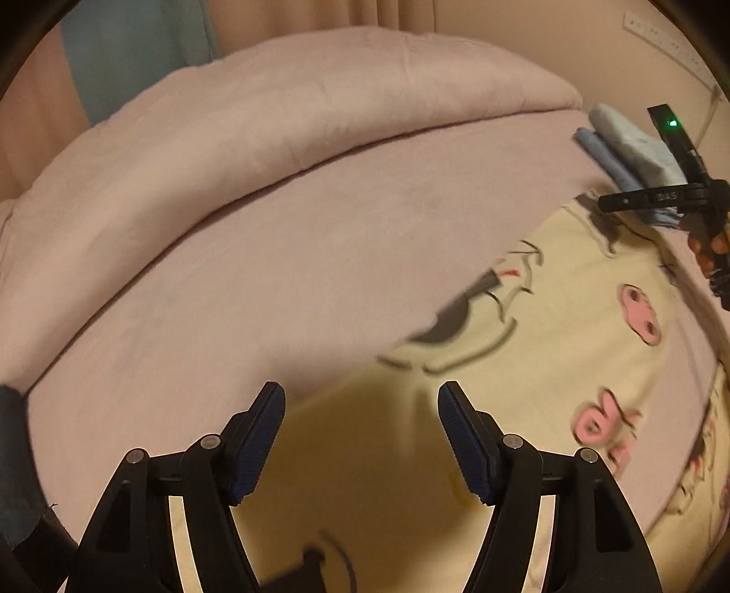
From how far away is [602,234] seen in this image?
7.89 inches

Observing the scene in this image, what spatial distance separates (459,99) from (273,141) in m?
0.272

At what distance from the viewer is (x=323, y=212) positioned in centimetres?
22.5

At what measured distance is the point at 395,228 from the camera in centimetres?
20.9

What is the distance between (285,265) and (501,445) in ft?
0.575

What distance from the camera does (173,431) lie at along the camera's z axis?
0.136 meters

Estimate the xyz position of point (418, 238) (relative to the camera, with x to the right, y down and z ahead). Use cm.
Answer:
(3.9, -4.3, 20.2)

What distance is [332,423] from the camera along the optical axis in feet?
0.454

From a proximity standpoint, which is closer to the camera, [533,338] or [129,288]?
[533,338]

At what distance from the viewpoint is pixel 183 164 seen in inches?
8.58

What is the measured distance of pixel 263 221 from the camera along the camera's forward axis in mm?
226

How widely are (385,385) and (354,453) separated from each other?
4.0cm

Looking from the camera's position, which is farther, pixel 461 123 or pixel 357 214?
pixel 461 123

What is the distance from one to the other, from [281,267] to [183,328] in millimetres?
89

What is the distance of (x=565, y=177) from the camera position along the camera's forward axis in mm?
249

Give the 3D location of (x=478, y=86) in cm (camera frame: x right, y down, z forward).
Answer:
(17.9, -33.7, 33.1)

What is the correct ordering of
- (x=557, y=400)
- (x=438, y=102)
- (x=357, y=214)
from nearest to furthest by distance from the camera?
(x=557, y=400) → (x=357, y=214) → (x=438, y=102)

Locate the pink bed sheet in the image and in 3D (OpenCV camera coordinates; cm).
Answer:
[256,256], at (-8.4, -3.2, 20.6)
